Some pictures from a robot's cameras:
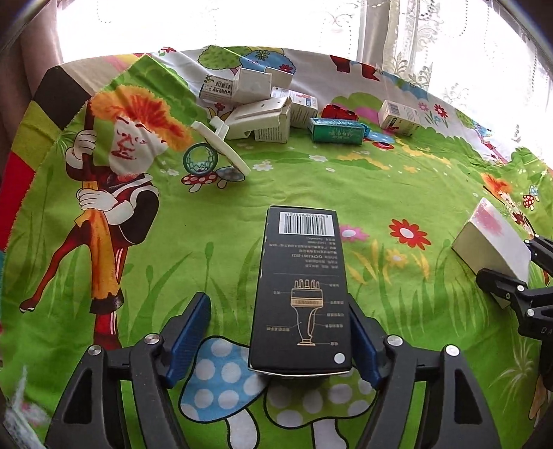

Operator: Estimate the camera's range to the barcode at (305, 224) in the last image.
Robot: That's 11.6 cm.
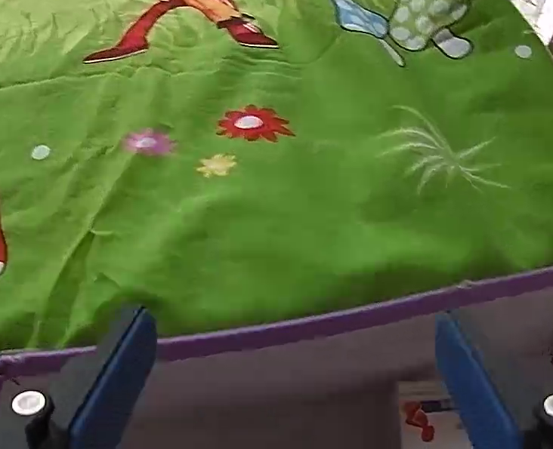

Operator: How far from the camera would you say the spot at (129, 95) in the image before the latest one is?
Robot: It's roughly 16.1 cm from the lens.
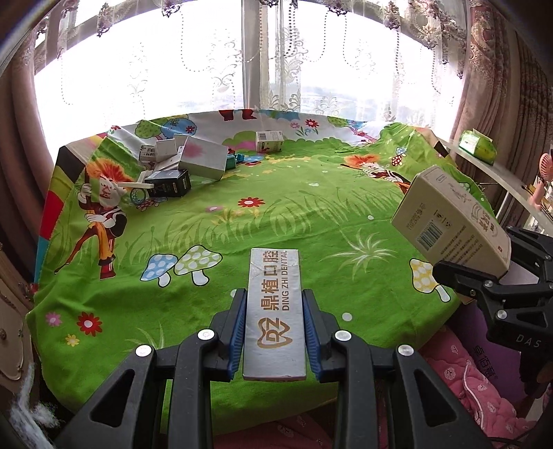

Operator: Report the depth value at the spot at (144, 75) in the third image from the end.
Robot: Roughly 17.9 cm.
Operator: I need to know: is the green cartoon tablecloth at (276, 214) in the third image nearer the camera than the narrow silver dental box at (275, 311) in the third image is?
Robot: Nope.
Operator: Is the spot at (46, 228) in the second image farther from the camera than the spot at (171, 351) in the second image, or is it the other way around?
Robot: That's the spot at (46, 228) in the second image.
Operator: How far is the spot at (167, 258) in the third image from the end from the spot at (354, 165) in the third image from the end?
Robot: I'd say 20.7 cm.
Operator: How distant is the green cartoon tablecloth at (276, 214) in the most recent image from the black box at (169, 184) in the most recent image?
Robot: Somewhere around 20.2 cm.
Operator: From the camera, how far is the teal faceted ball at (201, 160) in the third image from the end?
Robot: Maybe 21.9 cm.
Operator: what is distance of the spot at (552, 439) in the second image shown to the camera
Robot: 6.2 cm.
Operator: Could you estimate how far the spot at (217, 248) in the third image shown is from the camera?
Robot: Roughly 25.5 cm from the viewpoint.
